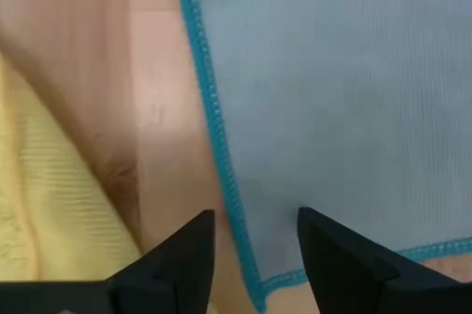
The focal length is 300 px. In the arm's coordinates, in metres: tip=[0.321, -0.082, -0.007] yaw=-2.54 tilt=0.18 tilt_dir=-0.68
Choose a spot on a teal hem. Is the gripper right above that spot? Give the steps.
Teal hem: at (223, 176)
Going straight down, the gripper lands at: (254, 221)
Error right in the picture ≈ -0.011 m
Error up in the picture ≈ 0.017 m
Picture right, in the arm's axes = (cos(yaw), sin(yaw)) = (cos(-2.54), sin(-2.54)) = (-0.824, -0.566)
Picture up, in the arm's axes = (-sin(yaw), cos(yaw)) = (0.566, -0.824)
Move = error right × picture right + error up × picture up = -0.011 × (-0.824, -0.566) + 0.017 × (0.566, -0.824) = (0.019, -0.008) m
New position = tip + move = (0.321, -0.082) + (0.019, -0.008) = (0.340, -0.090) m
Distance to move = √(0.019² + (-0.008)²) = 0.021 m
Lined up (within 0.02 m)? 0.021 ≥ 0.02, so no
